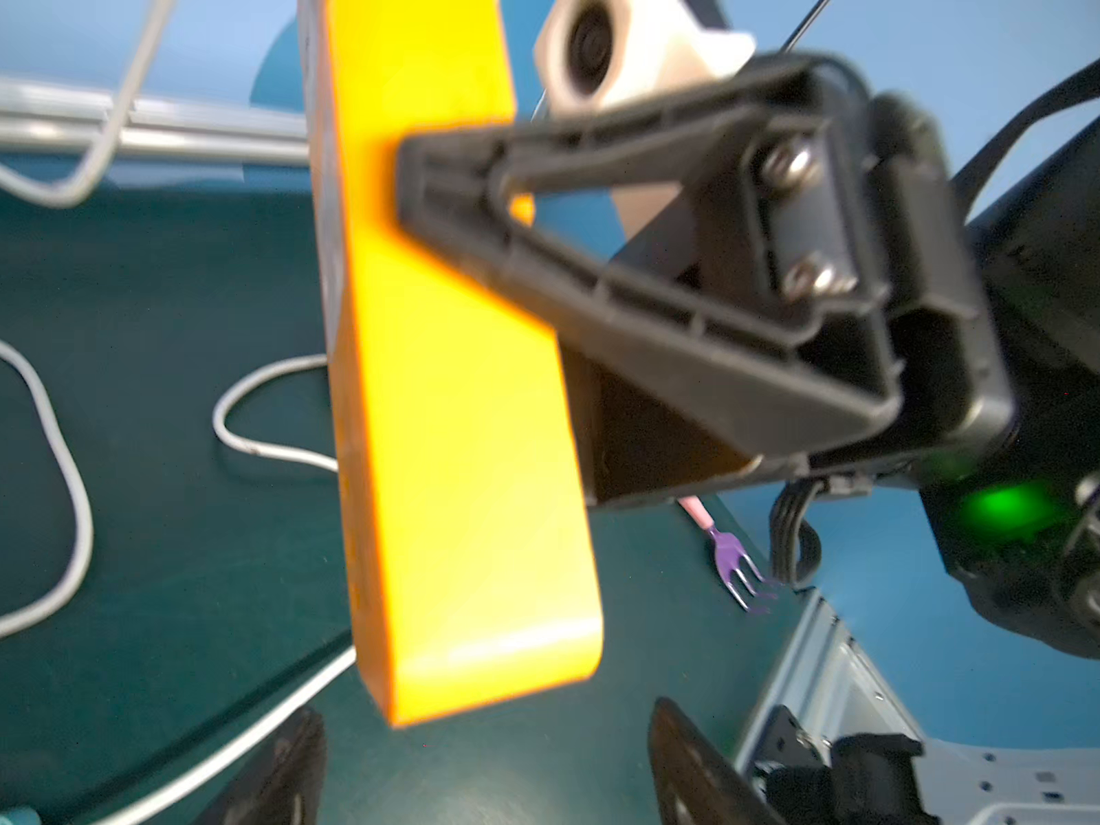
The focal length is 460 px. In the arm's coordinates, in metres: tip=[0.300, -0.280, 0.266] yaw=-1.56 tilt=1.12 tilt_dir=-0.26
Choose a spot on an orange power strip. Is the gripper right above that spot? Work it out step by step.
Orange power strip: pixel (446, 428)
Where the gripper would land: (483, 706)
Offset right in the picture ≈ -0.029 m
Offset up in the picture ≈ 0.029 m
Picture right, in the arm's axes = (cos(yaw), sin(yaw)) = (cos(-1.56), sin(-1.56)) = (0.011, -1.000)
Picture up, in the arm's axes = (-sin(yaw), cos(yaw)) = (1.000, 0.011)
Move = offset right · picture right + offset up · picture up = -0.029 · (0.011, -1.000) + 0.029 · (1.000, 0.011) = (0.029, 0.029) m
Target = tip + move = (0.300, -0.280) + (0.029, 0.029) = (0.329, -0.251) m
Length of the move = √(0.029² + 0.029²) = 0.041 m
Lined up (within 0.02 m)? 0.041 ≥ 0.02, so no
